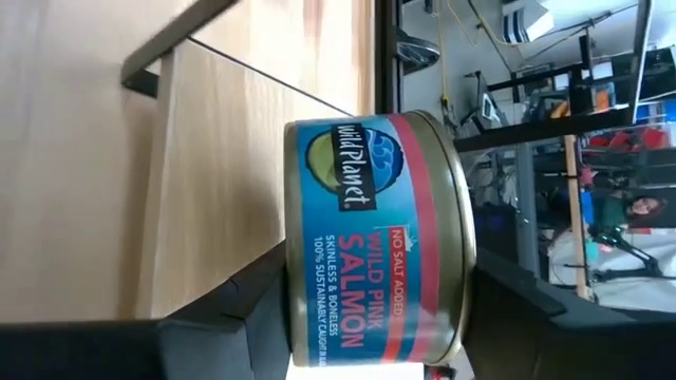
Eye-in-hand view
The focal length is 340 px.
Q: How far away is the shelf board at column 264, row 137 from the hand's fingertips? Answer in a sentence.
A: The fingertips are 7.9 cm from the shelf board.
Q: State the distance between the gripper fingertips and the blue-labelled salmon tin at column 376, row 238. Tell me briefly.
A: My estimate: 3.1 cm.
